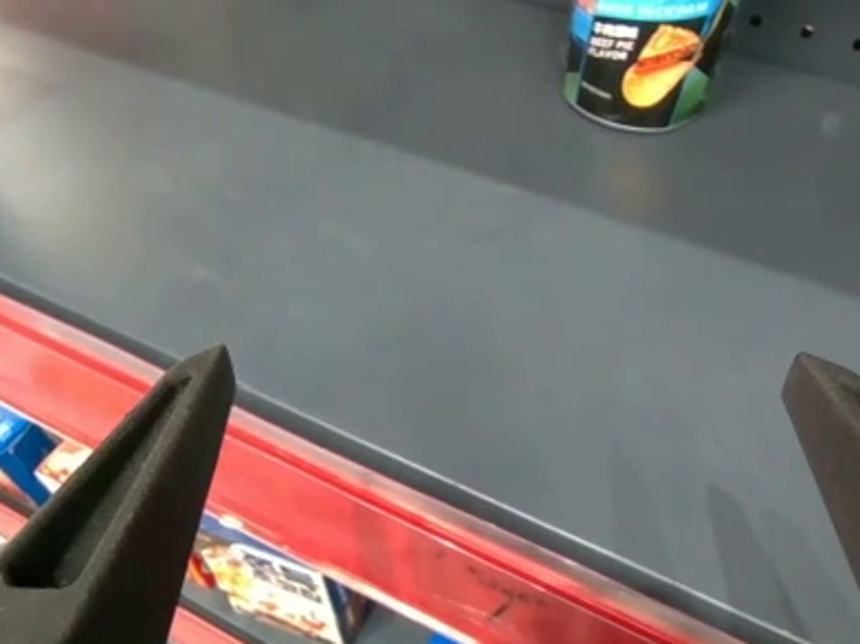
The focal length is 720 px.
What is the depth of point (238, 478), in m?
0.263
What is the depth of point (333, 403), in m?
0.250
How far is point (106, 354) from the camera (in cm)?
26.1
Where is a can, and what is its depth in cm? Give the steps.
Location: (645, 42)
Edge pixels: (568, 65), (713, 65)
Size in pixels = 713 - 568 = 145 px
Real size ~ 6.6 cm
Depth = focal length * real size / size in pixels = 720 * 6.6 / 145 = 32.8 cm
